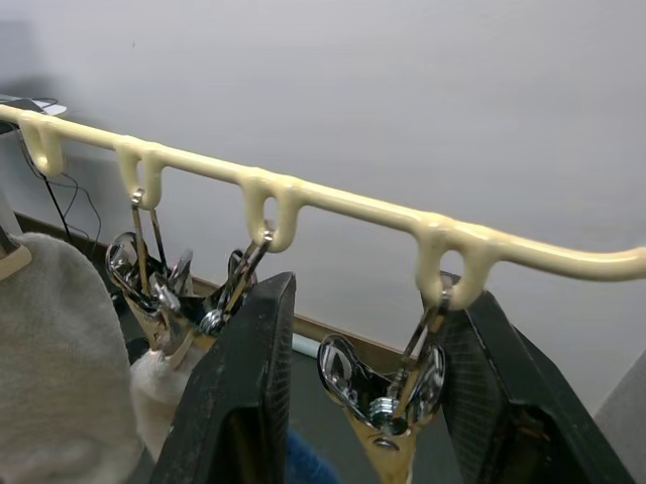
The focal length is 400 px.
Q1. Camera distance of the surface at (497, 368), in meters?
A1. Depth: 0.065 meters.

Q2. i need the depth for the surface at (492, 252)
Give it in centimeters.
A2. 7.0 centimeters.

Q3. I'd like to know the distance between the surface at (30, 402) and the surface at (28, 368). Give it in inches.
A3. Close to 0.5 inches.

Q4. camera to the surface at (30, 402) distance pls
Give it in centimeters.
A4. I'd say 14.3 centimeters.

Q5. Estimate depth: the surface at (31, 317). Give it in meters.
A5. The camera is 0.139 meters from the surface at (31, 317).

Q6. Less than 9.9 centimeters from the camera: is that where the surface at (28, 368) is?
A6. No.

